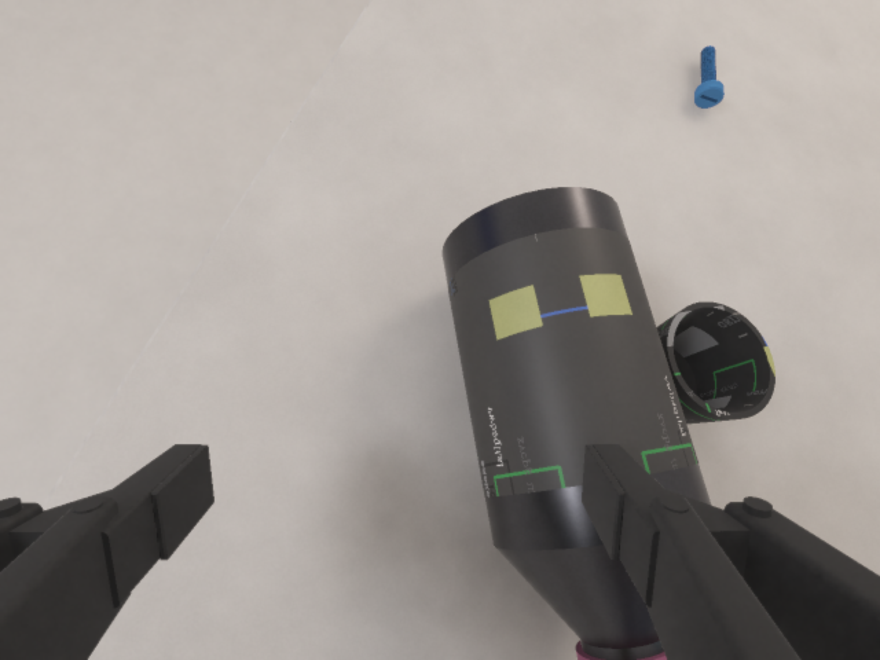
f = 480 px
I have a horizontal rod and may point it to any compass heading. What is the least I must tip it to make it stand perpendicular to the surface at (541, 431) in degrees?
47
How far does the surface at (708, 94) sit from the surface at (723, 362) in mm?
169
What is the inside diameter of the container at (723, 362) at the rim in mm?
41
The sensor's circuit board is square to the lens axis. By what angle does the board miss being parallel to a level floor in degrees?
23
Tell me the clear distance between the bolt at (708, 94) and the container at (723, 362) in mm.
156
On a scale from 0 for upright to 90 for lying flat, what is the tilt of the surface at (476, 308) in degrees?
23
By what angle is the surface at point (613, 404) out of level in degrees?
9
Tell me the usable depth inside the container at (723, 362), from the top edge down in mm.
36
